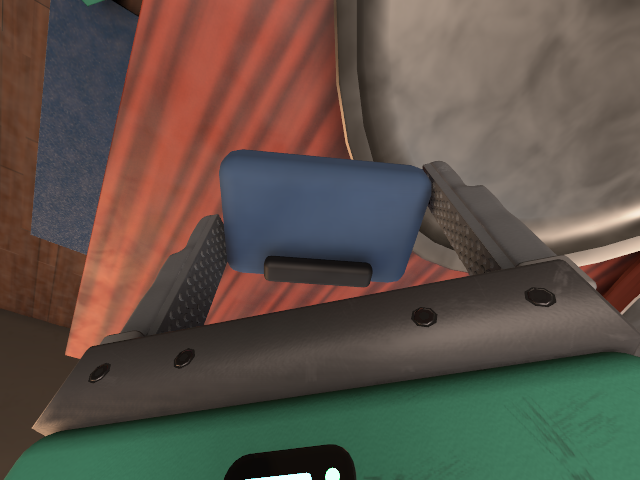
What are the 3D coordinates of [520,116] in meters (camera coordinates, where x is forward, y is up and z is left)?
(0.286, 0.116, -0.188)

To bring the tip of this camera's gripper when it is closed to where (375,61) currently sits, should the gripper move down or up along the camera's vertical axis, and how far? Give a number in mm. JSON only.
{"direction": "up", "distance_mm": 132}

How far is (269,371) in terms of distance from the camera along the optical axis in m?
0.057

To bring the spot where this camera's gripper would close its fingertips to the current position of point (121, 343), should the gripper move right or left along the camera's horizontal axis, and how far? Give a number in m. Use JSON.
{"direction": "left", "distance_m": 0.048}

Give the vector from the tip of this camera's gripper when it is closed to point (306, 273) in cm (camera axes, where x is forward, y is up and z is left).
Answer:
(-1.5, -3.1, 0.6)

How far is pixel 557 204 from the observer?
342mm

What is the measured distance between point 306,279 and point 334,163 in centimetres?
5.3

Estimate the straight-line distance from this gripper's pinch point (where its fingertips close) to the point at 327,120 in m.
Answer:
0.169

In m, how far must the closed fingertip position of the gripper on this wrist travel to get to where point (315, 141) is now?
0.170

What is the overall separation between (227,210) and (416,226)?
3.22 inches

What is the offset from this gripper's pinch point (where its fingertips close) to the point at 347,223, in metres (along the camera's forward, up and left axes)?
(-0.020, -0.009, -0.012)

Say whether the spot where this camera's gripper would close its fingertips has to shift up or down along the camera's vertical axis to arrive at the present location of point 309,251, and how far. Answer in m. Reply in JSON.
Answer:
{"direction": "down", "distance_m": 0.022}

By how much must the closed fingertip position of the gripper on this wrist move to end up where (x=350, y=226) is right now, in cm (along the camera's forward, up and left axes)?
(-1.9, -1.0, -1.3)

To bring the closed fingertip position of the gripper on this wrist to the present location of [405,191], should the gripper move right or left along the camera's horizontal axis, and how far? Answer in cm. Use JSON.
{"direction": "right", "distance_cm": 3.4}

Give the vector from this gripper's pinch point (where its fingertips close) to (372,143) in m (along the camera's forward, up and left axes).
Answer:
(0.133, 0.074, -0.049)

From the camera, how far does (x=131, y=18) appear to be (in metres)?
0.830

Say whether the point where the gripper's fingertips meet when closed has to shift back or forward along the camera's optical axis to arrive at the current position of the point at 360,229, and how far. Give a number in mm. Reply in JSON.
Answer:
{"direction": "back", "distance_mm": 18}

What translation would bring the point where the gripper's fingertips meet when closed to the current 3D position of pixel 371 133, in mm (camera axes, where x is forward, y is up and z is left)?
(129, 82, -47)

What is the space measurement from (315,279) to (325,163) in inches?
2.03

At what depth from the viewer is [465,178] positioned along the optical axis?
32.1cm
